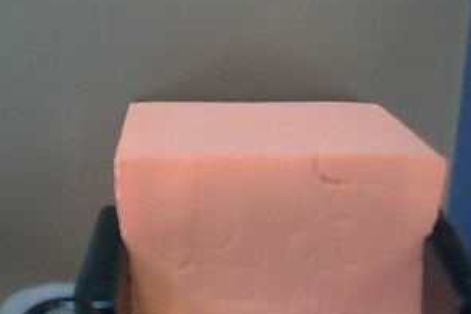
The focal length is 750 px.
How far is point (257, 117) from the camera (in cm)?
16.8
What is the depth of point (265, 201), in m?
0.13
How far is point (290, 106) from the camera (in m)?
0.18
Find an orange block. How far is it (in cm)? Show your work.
Position in the image: (276, 220)
Edge pixels: (132, 277), (420, 277)
Apparent size = 420 - 132 = 288 px
Real size ≈ 5.2 cm
Depth = focal length · real size / apparent size = 750 · 5.2 / 288 = 13.5 cm
